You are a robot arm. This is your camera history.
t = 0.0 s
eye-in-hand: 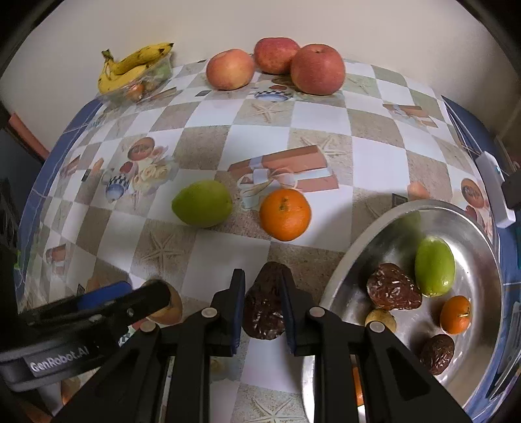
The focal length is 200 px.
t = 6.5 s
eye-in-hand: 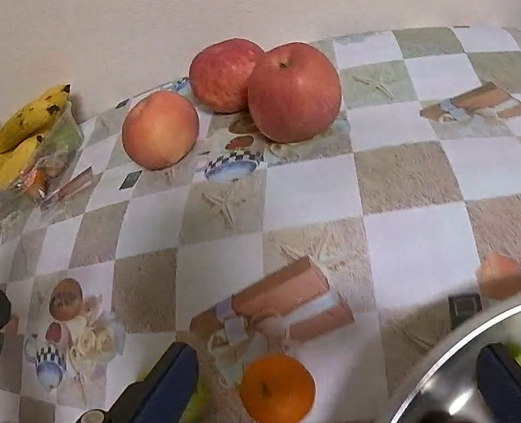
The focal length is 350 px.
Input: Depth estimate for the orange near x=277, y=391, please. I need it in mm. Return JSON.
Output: {"answer_mm": 150}
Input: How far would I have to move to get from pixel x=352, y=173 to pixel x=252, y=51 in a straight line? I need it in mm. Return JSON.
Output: {"answer_mm": 155}
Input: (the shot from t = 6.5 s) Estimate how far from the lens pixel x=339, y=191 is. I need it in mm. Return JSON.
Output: {"answer_mm": 229}
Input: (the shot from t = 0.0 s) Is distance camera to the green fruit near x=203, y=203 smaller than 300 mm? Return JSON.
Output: {"answer": true}
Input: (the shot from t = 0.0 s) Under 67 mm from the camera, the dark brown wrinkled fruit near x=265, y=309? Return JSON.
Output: {"answer": false}
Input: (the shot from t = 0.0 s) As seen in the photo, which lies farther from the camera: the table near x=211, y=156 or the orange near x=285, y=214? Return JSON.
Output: {"answer": "table"}
